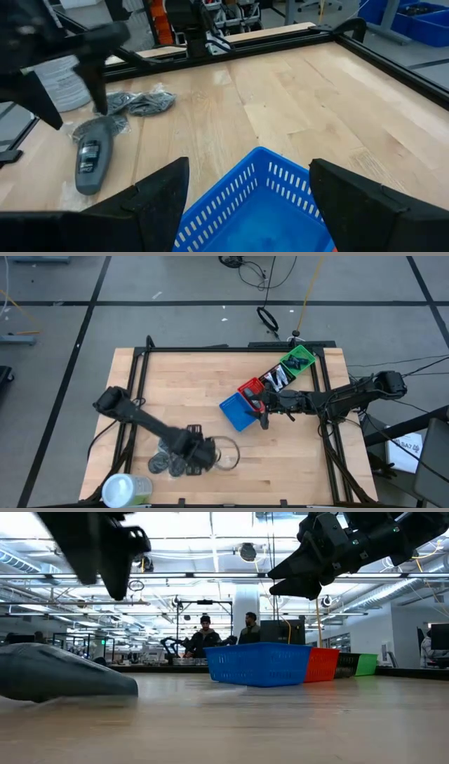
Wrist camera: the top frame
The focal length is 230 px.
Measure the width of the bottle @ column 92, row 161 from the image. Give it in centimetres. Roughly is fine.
5cm wide.
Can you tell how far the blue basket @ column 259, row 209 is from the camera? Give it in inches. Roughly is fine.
Its depth is about 10in.
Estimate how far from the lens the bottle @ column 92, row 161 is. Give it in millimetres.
Approximately 321mm.
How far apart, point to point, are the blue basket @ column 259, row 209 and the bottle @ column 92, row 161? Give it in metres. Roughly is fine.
Roughly 0.24m in a straight line.
